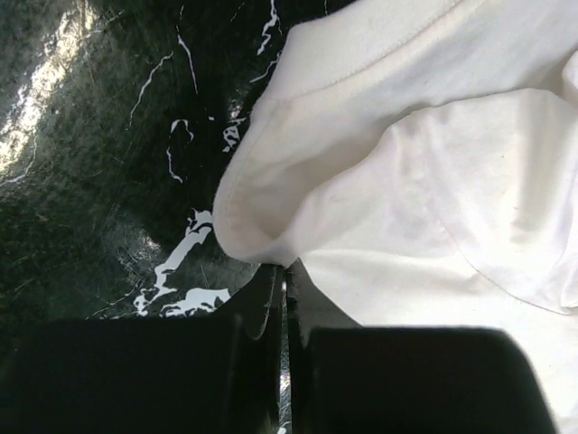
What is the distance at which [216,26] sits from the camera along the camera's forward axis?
4.37 inches

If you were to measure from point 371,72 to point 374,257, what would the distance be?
83mm

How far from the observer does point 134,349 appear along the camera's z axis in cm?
3.3

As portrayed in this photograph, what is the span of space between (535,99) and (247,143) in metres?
0.13

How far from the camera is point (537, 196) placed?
0.18 m

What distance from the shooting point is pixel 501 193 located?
0.17 m

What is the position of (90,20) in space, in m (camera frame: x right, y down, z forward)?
(-0.058, -0.058, 0.101)

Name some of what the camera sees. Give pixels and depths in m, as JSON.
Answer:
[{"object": "cream cloth", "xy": [406, 163], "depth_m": 0.150}]

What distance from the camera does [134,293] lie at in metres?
0.14

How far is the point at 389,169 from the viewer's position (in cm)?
14.8

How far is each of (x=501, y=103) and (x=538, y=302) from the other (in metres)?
0.14

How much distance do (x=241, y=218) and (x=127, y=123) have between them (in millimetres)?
53

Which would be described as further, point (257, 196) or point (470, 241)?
point (470, 241)

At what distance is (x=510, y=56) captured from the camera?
145 mm

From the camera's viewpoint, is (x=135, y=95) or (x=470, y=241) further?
(x=470, y=241)

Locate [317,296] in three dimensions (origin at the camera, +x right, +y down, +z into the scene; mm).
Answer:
(8, 21, 98)

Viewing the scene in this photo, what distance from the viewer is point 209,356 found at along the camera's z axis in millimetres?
32

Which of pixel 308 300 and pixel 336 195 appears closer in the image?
pixel 308 300
